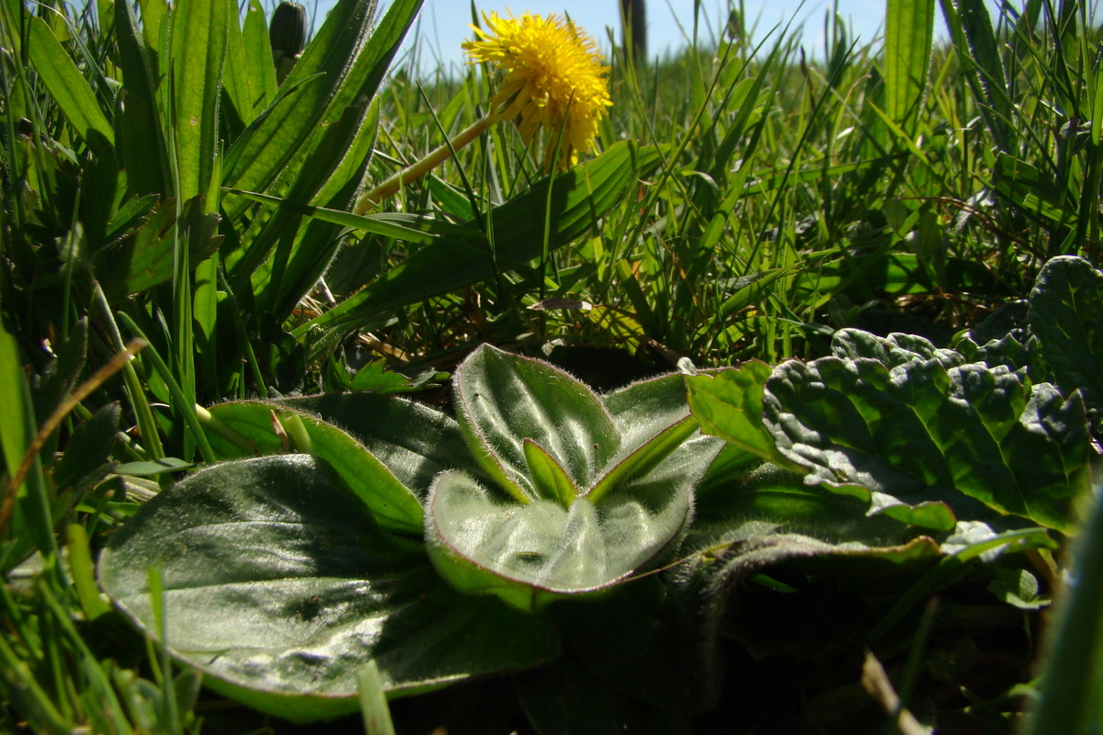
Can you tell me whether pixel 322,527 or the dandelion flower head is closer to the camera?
Pixel 322,527
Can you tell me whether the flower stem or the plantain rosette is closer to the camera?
The plantain rosette
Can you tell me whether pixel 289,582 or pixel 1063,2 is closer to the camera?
Pixel 289,582
